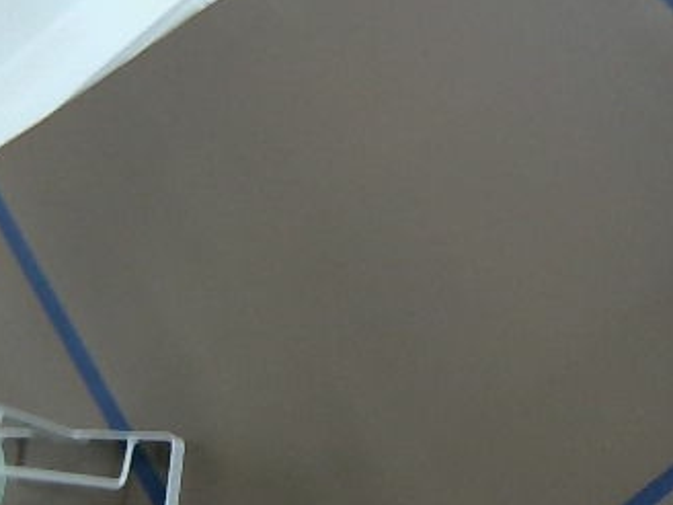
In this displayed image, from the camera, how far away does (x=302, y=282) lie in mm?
551

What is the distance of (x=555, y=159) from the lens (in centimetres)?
54.0

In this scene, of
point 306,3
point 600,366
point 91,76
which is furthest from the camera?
point 91,76

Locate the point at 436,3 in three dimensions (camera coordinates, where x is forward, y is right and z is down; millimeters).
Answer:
(593, 62, -155)

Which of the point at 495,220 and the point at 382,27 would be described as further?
the point at 382,27

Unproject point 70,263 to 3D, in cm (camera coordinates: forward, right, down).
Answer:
(59.0, -15.7, 0.7)

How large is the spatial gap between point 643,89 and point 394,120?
14.7 centimetres

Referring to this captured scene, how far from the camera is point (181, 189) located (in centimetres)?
59.0

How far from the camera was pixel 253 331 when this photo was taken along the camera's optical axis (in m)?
0.548

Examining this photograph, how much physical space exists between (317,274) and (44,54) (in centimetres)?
32.2

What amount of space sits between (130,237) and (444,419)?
0.220 metres

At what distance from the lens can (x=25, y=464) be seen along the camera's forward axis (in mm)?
552

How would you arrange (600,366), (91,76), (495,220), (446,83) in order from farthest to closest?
(91,76), (446,83), (495,220), (600,366)

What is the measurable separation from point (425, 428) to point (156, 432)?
0.489ft

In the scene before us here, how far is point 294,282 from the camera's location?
55.2 cm

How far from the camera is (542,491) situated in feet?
1.576

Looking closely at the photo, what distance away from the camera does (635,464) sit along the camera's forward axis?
473 millimetres

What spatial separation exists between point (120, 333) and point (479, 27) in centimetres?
28.0

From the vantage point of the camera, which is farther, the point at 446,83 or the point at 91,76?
the point at 91,76

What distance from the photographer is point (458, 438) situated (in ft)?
1.641

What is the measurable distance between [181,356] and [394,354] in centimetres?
12.2

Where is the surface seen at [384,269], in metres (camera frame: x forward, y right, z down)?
(0.542, 0.027, 0.010)
